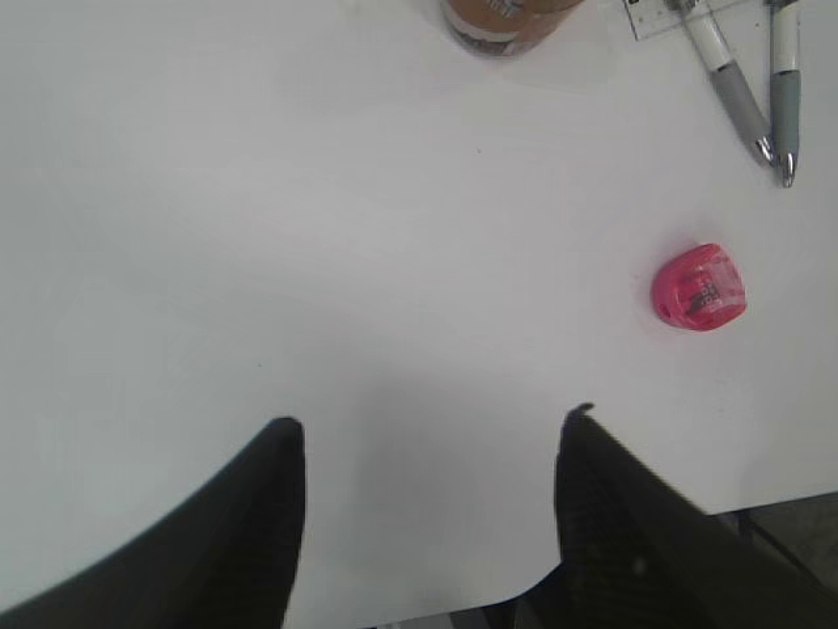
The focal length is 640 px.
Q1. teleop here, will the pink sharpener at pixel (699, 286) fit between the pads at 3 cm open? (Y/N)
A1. N.

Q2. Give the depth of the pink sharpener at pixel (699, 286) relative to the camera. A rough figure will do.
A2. About 31 cm.

